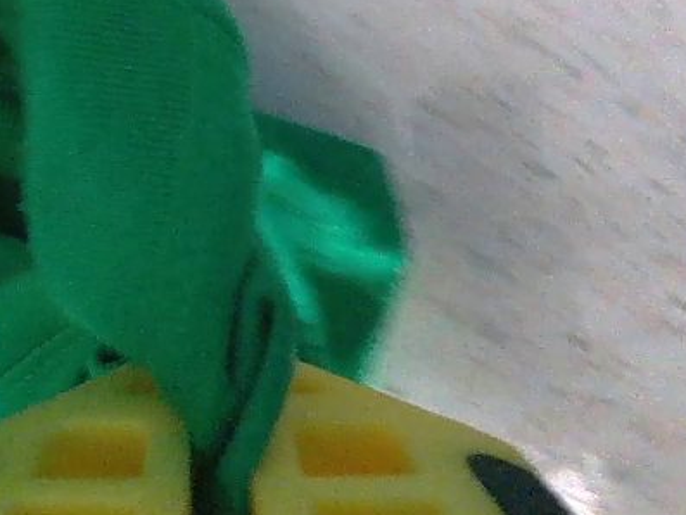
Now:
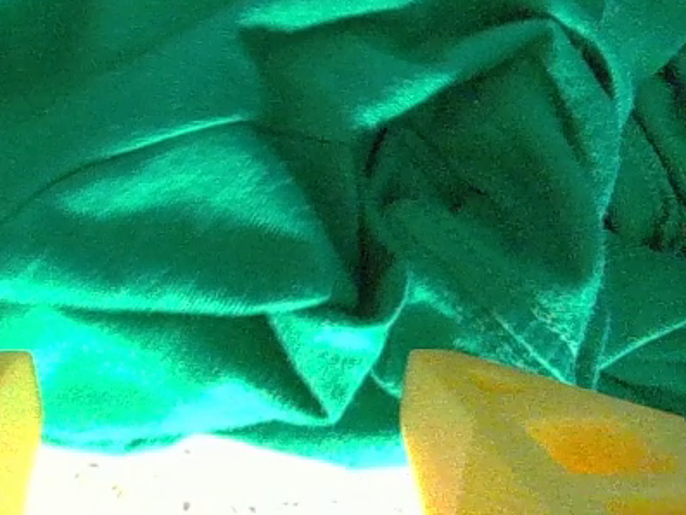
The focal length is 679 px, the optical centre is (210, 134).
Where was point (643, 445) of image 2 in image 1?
on the gripper
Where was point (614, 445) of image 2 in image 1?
on the gripper
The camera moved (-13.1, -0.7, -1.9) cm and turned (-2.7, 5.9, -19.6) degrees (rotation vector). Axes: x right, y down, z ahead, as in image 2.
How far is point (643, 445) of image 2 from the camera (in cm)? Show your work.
In image 1: it moves with the camera, so can't triangulate
Depth by eye: about 6.6 cm
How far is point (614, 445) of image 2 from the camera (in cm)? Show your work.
In image 1: it moves with the camera, so can't triangulate
Depth by eye: about 6.9 cm
